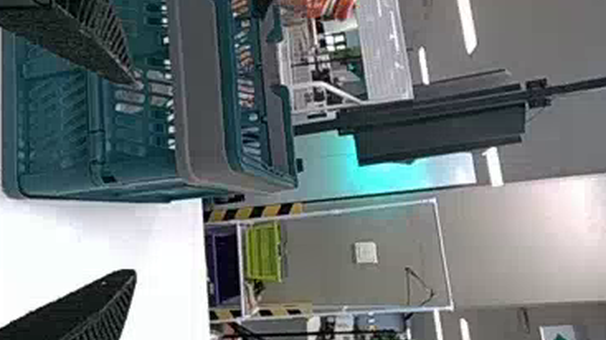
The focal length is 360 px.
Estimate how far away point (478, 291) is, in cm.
203.7
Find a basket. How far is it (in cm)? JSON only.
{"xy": [108, 139], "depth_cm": 33.8}
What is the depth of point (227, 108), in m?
0.312
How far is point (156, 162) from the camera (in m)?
0.323
